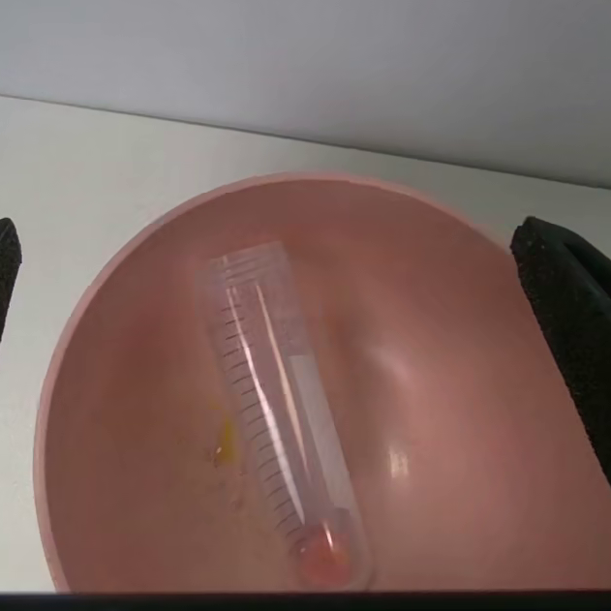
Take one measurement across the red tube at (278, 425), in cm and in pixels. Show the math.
True span ~ 3.2 cm
Endpoints: (242, 436), (330, 411)
Span in pixels = sqrt((330 - 242)**2 + (436 - 411)**2) = 91 px
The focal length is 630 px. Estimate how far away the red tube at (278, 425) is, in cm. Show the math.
Distance = focal length * true span / span in pixels = 630 * 3.2 / 91 = 22.2 cm
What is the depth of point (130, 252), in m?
0.170
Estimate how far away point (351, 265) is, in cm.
21.1
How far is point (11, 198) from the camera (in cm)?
25.9
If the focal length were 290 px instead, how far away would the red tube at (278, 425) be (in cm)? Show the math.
Distance = focal length * true span / span in pixels = 290 * 3.2 / 91 = 10.2 cm
